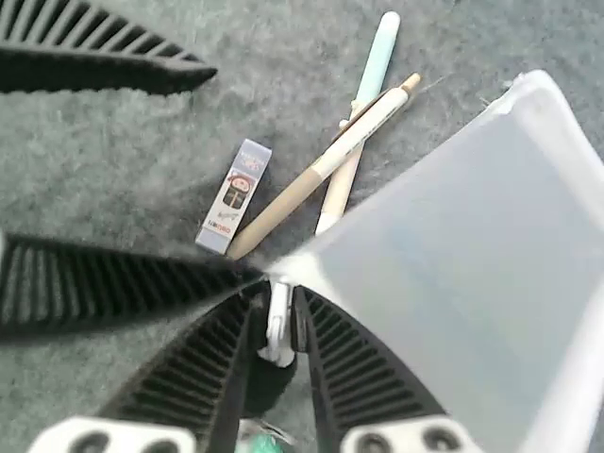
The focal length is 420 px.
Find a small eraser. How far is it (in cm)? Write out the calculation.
Pixel: (223, 219)
Edges: (208, 248), (259, 144)
Size in the image = √((259 - 208)² + (248 - 144)²) = 116 px
True size ≈ 6.2 cm
Depth = focal length × true size / size in the image = 420 × 6.2 / 116 = 22.4 cm
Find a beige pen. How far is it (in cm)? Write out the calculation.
Pixel: (378, 110)
Edges: (228, 255), (417, 73)
Size in the image = √((417 - 228)² + (255 - 73)²) = 262 px
True size ≈ 15.5 cm
Depth = focal length × true size / size in the image = 420 × 15.5 / 262 = 24.8 cm
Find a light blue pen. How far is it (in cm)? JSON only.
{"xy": [341, 183], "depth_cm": 23.6}
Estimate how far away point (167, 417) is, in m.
0.079
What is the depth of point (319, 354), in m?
0.104
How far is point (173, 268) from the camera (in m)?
0.120
